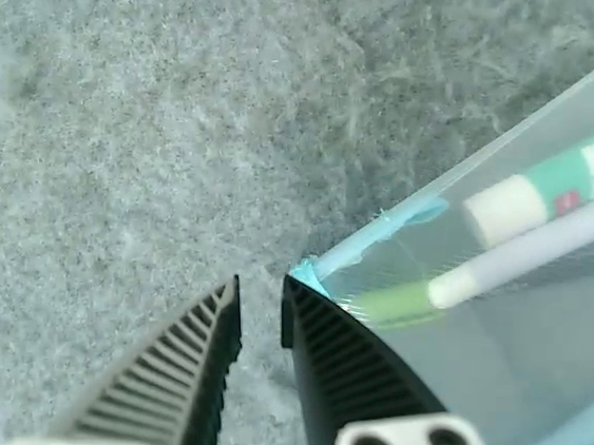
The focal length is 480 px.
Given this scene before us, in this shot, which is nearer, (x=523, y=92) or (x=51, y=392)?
(x=523, y=92)

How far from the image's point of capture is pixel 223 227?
0.191 metres

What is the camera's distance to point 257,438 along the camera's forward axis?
0.193m

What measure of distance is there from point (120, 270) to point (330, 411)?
5.53 inches

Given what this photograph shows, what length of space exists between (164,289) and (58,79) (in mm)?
100

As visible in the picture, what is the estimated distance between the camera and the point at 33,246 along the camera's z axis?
0.208m

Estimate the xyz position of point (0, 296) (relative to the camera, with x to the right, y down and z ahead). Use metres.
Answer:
(-0.133, 0.033, 0.212)

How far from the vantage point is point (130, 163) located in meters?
0.198

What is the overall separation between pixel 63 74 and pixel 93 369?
127 millimetres

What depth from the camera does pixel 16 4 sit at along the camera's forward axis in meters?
0.205

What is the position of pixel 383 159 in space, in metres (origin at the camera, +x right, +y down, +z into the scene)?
(0.032, -0.023, 0.178)

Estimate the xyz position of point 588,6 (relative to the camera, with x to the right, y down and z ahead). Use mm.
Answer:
(99, -73, 164)

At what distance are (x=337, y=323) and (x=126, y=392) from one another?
0.047 m

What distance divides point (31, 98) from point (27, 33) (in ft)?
0.091

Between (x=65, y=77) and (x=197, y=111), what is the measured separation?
0.061 m

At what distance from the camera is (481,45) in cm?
17.0

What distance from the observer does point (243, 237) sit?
190mm

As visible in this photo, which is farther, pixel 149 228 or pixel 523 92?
pixel 149 228

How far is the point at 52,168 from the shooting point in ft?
0.671

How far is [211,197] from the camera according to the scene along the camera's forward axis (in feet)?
0.630
